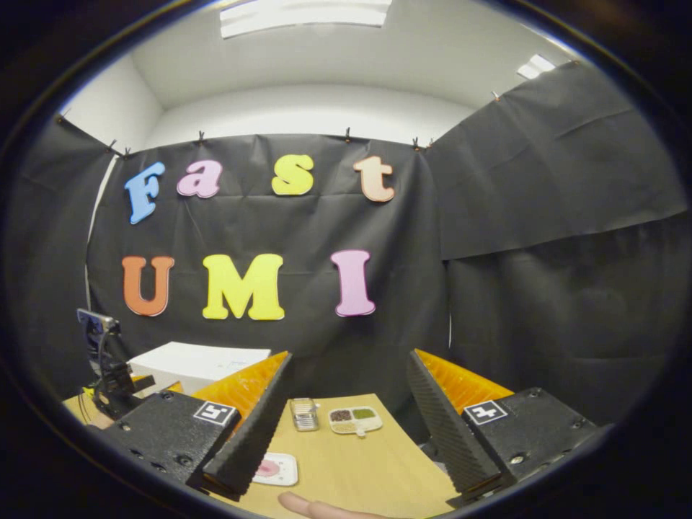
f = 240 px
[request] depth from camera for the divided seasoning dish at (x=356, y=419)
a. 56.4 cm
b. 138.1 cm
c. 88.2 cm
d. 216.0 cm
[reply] a. 56.4 cm
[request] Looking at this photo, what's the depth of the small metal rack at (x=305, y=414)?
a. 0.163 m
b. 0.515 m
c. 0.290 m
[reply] b. 0.515 m
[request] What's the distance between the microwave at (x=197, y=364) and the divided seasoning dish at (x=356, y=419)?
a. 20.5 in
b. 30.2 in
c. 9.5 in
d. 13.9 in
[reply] a. 20.5 in
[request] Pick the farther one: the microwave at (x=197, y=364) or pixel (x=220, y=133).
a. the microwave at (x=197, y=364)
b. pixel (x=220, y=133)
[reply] b. pixel (x=220, y=133)
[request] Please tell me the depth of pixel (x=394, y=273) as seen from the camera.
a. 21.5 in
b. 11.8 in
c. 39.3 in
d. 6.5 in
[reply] c. 39.3 in
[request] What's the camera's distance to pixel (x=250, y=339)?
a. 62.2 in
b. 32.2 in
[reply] b. 32.2 in
